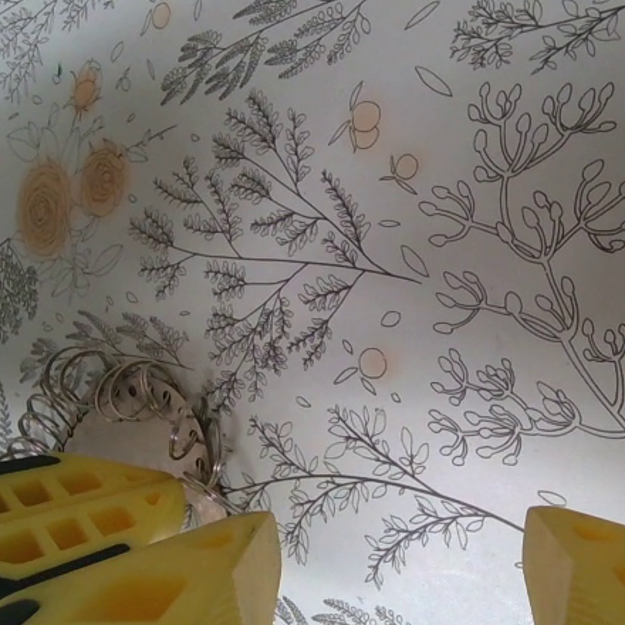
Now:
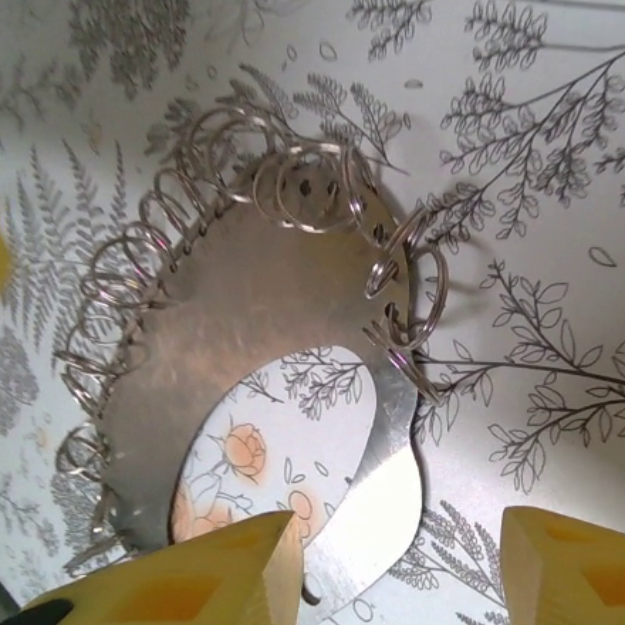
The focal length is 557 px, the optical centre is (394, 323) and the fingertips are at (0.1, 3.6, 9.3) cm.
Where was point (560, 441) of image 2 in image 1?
[312, 523]
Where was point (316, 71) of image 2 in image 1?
[127, 311]
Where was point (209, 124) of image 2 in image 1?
[64, 354]
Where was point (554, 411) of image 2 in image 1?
[304, 504]
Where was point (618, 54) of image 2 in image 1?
[281, 285]
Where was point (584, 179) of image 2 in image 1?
[283, 358]
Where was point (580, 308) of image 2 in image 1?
[300, 436]
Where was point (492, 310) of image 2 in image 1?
[257, 448]
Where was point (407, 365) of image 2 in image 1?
[216, 496]
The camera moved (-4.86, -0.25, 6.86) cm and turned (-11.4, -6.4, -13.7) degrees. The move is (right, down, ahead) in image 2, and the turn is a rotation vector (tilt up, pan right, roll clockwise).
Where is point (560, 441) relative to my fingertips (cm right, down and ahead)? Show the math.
Match in image 1: (312, 523)
Lens distortion: small
Without the rotation = (312, 523) rotated by (11.4, 6.4, 13.7) degrees = (347, 388)
Parallax in x = 347 - 560 = -213 px
Pixels from centre = 347 - 394 = -47 px
Depth = (focal length · move right - pixels from centre · move ahead) / parallax = (557 · (-4.86) - (-47) · 6.86) / (-213) = (-2707.02 - (-322.42)) / (-213) = -2384.6 / (-213) = 11.2 cm
Right of the camera = (x - centre x) · depth / focal length = (560 - 394) · 11.2 / 557 = 3.3 cm
Down from the camera = (y - centre y) · depth / focal length = (441 - 323) · 11.2 / 557 = 2.4 cm
Offset = (right, down, depth) - fingertips = (3.3, 2.4, 11.2) - (0.1, 3.6, 9.3) = (3.2, -1.2, 1.9) cm
Between the fingers? no
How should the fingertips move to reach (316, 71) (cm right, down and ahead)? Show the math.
Match in image 1: (127, 311)
Lens distortion: small
Without the rotation = (127, 311) rotated by (11.4, 6.4, 13.7) degrees = (215, 146)
Parallax in x = 215 - 316 = -101 px
Pixels from centre = 215 - 394 = -179 px
Depth = (focal length · move right - pixels from centre · move ahead) / parallax = (557 · (-4.86) - (-179) · 6.86) / (-101) = (-2707.02 - (-1227.94)) / (-101) = -1479.08 / (-101) = 14.6 cm
Right of the camera = (x - centre x) · depth / focal length = (316 - 394) · 14.6 / 557 = -2.0 cm
Down from the camera = (y - centre y) · depth / focal length = (71 - 323) · 14.6 / 557 = -6.6 cm
Offset = (right, down, depth) - fingertips = (-2.0, -6.6, 14.6) - (0.1, 3.6, 9.3) = (-2.1, -10.2, 5.3) cm
Between the fingers? no
